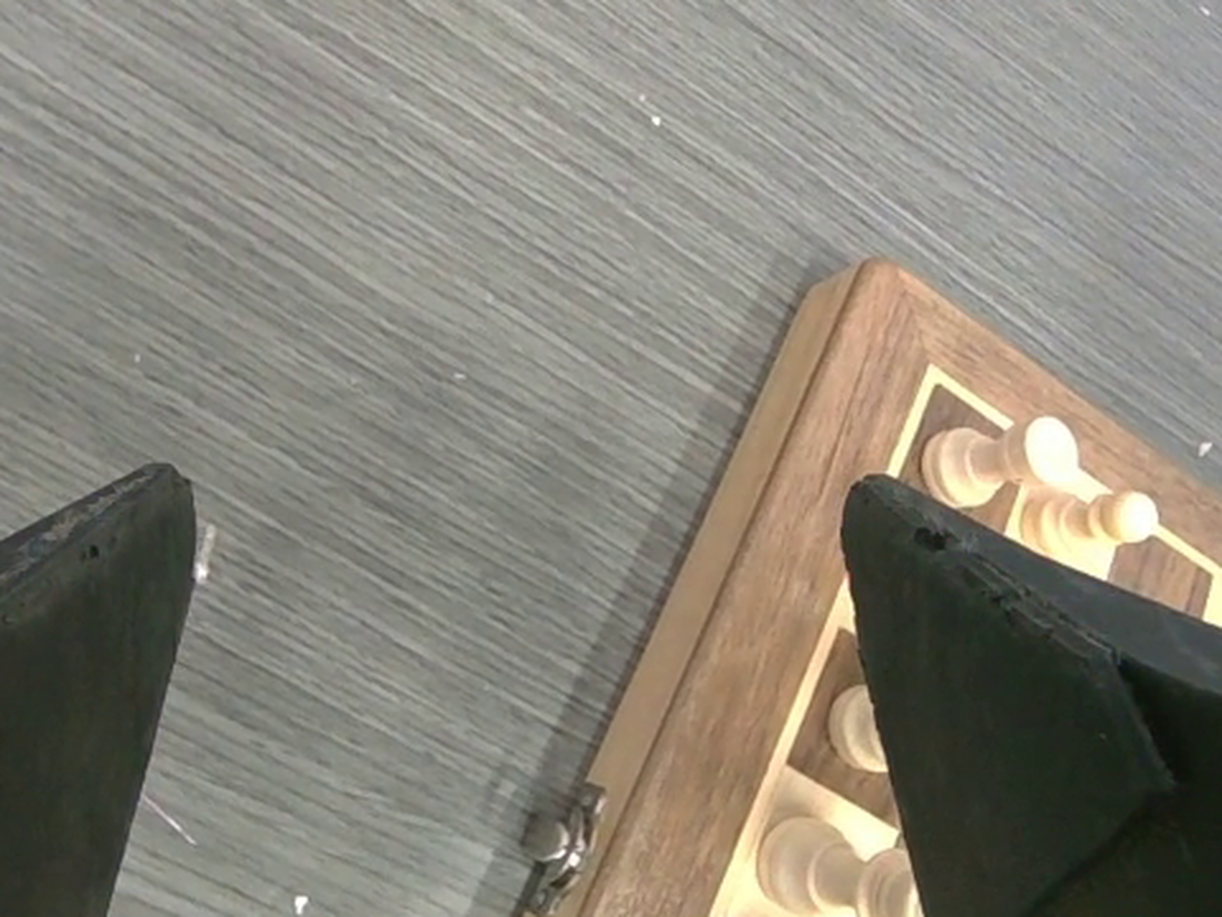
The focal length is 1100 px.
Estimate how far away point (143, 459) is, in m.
0.209
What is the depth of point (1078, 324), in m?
0.301
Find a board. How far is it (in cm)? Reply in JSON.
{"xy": [719, 760], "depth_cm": 21.1}
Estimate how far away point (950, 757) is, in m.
0.112
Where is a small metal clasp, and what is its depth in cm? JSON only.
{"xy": [561, 836], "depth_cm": 20.8}
